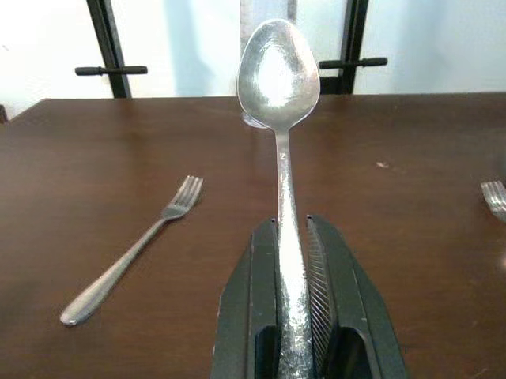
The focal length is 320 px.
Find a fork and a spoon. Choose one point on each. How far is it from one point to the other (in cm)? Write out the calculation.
Fork: at (80, 309), depth ≈ 20.9 cm
Spoon: at (278, 80), depth ≈ 15.0 cm
Gap in the image plane ≈ 18.2 cm
Depth gap = 20.9 - 15.0 = 5.9 cm
Total distance = √(gap in the image plane² + depth gap²) = √(18.2² + 5.9²) = 19.1 cm
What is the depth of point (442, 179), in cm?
32.7
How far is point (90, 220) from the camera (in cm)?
28.8
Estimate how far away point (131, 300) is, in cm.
21.6
